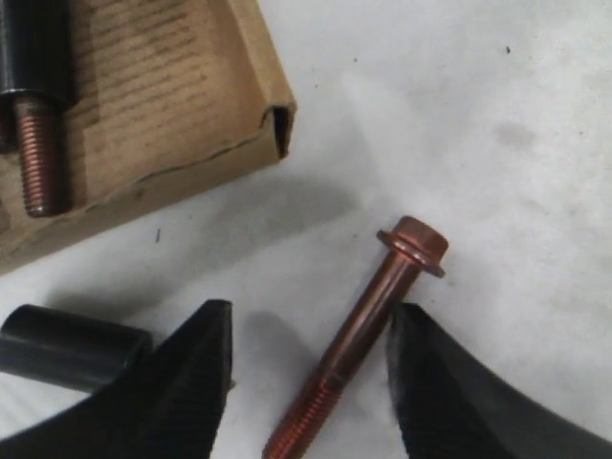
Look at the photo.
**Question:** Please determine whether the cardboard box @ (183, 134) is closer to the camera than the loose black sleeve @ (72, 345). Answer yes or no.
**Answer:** no

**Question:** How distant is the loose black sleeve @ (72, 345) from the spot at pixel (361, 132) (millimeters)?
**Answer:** 98

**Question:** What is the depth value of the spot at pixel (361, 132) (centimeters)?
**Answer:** 14.3

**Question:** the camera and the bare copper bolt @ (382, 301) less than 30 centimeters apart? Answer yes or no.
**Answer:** yes

